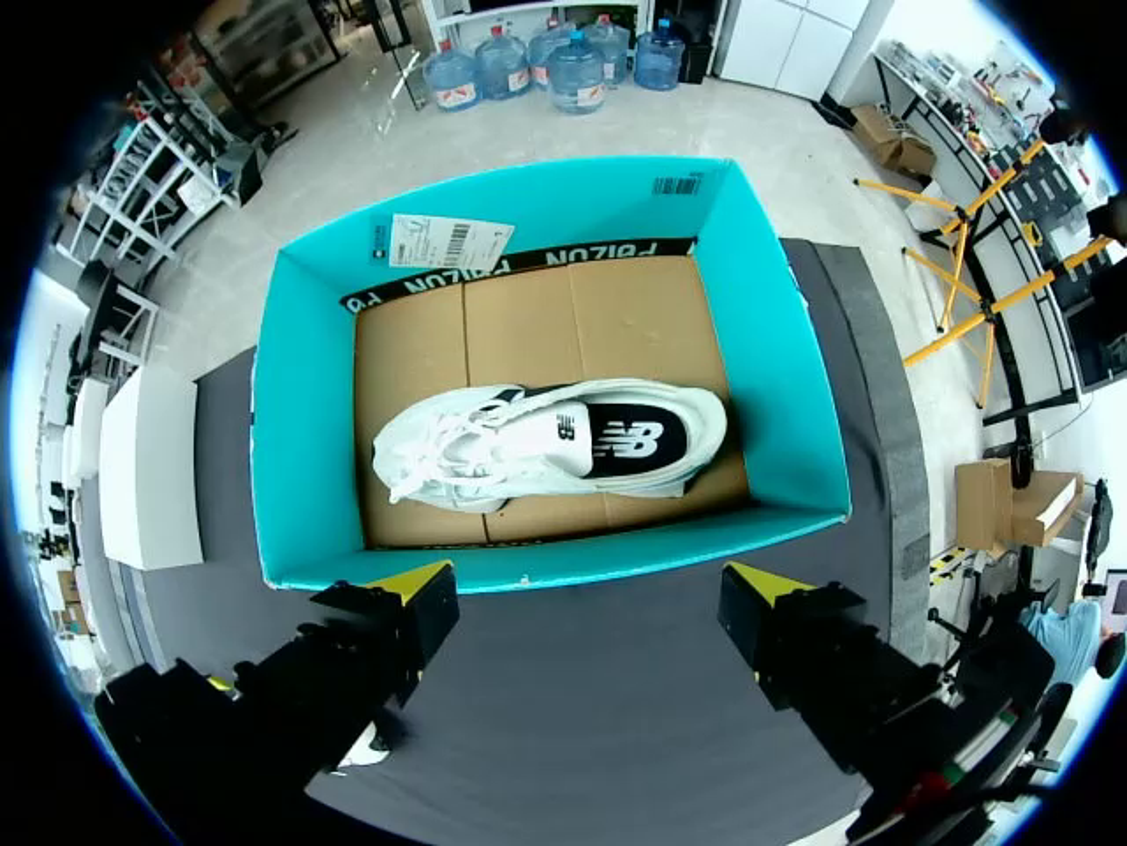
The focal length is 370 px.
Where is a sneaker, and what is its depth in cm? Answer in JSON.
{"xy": [467, 448], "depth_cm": 25.5}
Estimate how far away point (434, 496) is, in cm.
27.4
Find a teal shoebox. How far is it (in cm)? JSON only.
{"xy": [581, 210], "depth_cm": 27.9}
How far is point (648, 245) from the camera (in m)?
0.34
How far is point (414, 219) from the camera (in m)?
0.24
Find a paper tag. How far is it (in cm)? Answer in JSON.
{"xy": [425, 242], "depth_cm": 27.8}
